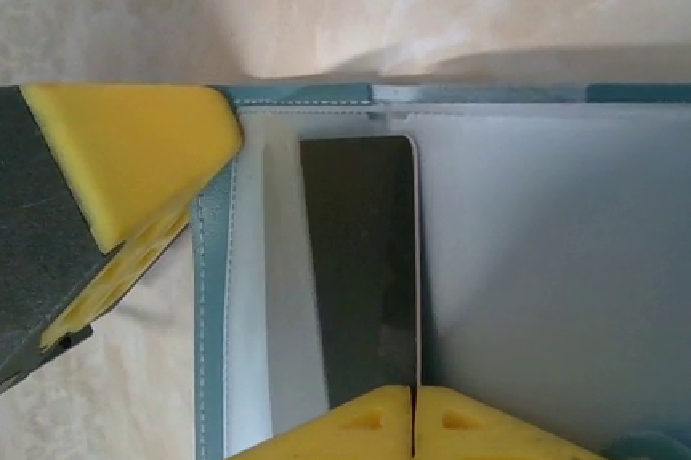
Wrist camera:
Q1. Left/right offset of the wallet with respect to the end effector, in meters? Answer in JSON. Positive means left.
A1. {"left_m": -0.031}

